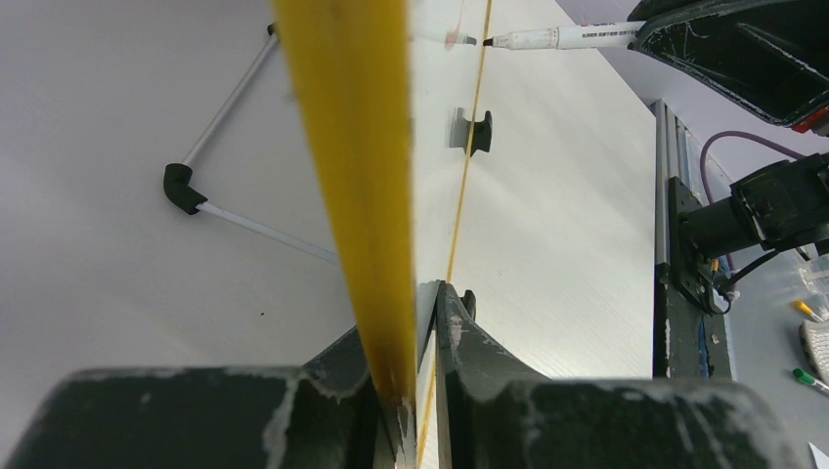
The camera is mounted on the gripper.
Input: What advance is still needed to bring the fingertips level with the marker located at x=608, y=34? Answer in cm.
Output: Something like 10.7 centimetres.
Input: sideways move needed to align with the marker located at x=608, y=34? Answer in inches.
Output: From here, 3.4 inches to the right.
